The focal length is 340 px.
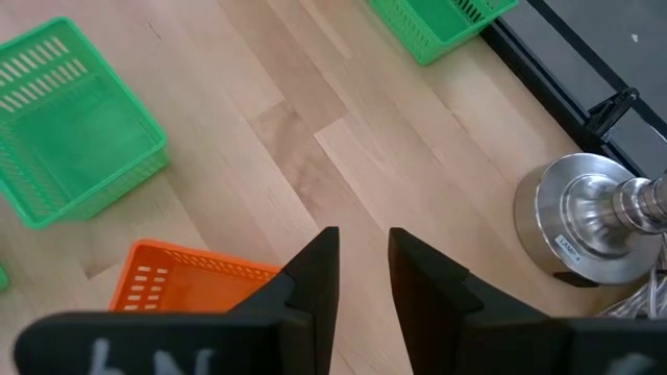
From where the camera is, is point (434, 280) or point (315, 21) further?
point (315, 21)

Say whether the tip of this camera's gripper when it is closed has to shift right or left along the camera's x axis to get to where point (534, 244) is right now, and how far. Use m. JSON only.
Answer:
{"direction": "right", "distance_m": 0.178}

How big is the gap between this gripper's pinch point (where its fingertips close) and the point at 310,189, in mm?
213

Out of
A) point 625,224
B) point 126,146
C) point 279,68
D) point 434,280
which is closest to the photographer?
point 434,280

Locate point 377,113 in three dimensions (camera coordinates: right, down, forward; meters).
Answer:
(0.046, -0.076, 0.348)

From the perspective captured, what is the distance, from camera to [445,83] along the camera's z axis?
0.366 meters

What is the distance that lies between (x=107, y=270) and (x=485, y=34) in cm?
45.5

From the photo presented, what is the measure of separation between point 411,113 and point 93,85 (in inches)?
12.56

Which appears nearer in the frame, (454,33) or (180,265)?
(180,265)

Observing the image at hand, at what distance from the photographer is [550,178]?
31.6 cm

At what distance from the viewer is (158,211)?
0.990 ft

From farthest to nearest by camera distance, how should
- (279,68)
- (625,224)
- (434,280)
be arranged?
(279,68)
(625,224)
(434,280)

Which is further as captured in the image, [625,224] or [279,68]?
[279,68]

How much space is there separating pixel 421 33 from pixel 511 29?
0.400 feet

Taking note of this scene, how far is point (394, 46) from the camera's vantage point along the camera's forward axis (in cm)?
37.6

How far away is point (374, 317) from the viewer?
296 millimetres

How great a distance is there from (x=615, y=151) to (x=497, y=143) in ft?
0.425

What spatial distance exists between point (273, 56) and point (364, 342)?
11.67 inches

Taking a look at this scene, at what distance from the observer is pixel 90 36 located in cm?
34.5

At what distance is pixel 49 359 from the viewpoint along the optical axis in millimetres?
34

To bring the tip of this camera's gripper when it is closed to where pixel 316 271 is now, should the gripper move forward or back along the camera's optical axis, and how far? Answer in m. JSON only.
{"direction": "back", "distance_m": 0.036}

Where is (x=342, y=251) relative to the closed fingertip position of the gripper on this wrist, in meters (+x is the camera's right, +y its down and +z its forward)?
(-0.002, 0.041, 0.199)

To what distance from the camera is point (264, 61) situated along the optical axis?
1.171ft

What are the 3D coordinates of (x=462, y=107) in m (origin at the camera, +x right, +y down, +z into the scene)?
(0.138, -0.084, 0.359)

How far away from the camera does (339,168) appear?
1.078 feet

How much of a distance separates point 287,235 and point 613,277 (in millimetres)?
292

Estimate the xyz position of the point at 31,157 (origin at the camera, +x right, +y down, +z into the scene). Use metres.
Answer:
(-0.272, -0.026, 0.300)
